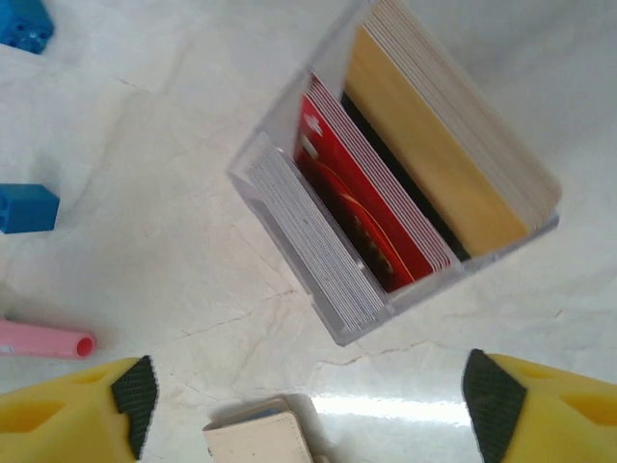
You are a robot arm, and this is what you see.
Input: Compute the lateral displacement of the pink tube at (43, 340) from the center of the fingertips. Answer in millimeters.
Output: 226 mm left, roughly.
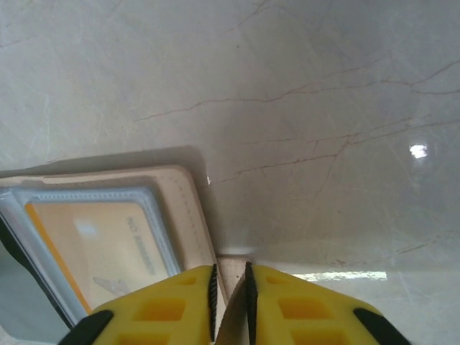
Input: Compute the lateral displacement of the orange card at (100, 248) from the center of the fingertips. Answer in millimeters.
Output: 51 mm left, roughly.
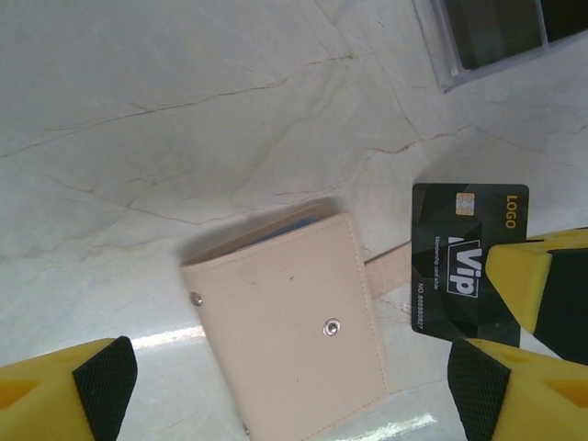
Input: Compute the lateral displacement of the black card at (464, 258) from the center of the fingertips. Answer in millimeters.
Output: 87 mm right, roughly.
